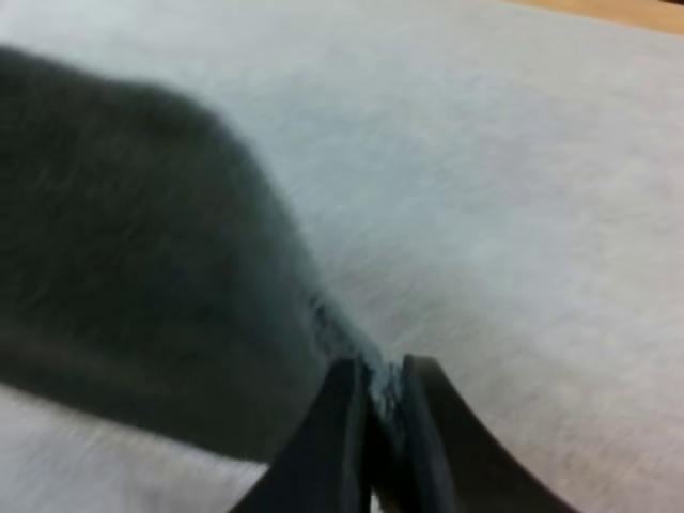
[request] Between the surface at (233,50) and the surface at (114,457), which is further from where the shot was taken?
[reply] the surface at (233,50)
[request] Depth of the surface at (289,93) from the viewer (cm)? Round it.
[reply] 57 centimeters
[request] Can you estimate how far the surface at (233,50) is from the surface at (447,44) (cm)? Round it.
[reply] 19 centimeters
